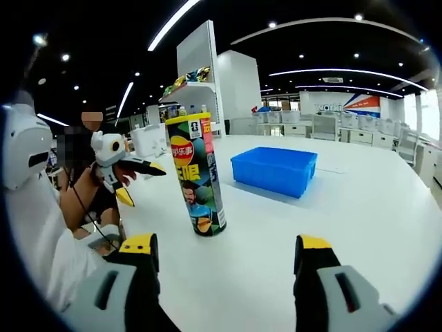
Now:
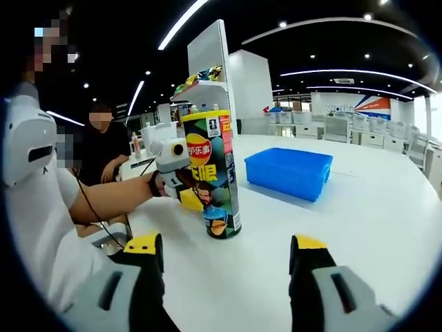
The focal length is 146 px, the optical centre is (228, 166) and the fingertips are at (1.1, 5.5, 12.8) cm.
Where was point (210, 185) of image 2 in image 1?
[194, 183]
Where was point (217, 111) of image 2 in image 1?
[201, 113]
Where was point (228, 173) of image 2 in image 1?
[210, 172]
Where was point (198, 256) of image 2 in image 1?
[186, 253]
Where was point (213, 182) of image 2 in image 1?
[197, 181]
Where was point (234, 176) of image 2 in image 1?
[216, 175]
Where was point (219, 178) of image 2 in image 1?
[202, 177]
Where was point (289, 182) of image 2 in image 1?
[274, 179]
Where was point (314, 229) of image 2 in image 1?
[301, 225]
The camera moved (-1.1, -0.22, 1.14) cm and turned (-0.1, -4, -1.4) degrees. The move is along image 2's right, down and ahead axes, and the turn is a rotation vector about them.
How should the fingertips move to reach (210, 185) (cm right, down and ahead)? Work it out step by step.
Same point in image 1: (194, 183)
Lens distortion: small
Corrected for the turn = (194, 183) rotated by (0.1, 4, 1.4) degrees = (204, 182)
Disparity in x = 204 - 210 = -6 px, too small to triangulate
Depth ≈ 19.6 cm
Right of the camera = (x - centre x) · depth / focal length = (210 - 228) · 19.6 / 146 = -2.4 cm
Down from the camera = (y - centre y) · depth / focal length = (185 - 166) · 19.6 / 146 = 2.6 cm
From the fingertips = (right, down, depth) - fingertips = (-2.4, 2.6, 19.6) - (1.1, 5.5, 12.8) = (-3.5, -2.9, 6.8) cm
Between the fingers? no
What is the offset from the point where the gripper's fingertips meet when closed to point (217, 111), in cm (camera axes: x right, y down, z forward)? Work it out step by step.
Same point in image 1: (201, 113)
Lens distortion: small
Corrected for the turn = (201, 113) rotated by (0.1, 4, 1.4) degrees = (213, 113)
Disparity in x = 213 - 217 = -4 px, too small to triangulate
Depth ≈ 16.9 cm
Right of the camera ≈ -1.4 cm
Down from the camera ≈ -6.6 cm
From the fingertips = (right, down, depth) - fingertips = (-1.4, -6.6, 16.9) - (1.1, 5.5, 12.8) = (-2.5, -12.1, 4.1) cm
Between the fingers? no
